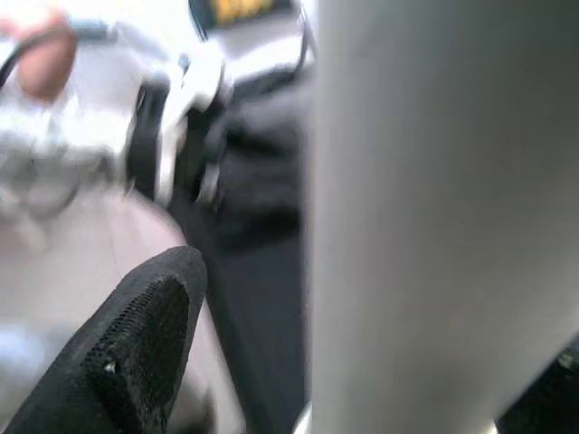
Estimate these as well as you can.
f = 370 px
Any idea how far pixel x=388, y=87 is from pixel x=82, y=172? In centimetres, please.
26.4

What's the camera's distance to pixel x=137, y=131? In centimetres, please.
25.0

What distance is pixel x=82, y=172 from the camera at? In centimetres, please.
25.9

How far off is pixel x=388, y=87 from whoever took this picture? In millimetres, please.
49

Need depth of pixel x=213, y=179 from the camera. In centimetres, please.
27.9

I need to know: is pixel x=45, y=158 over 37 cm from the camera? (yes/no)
No

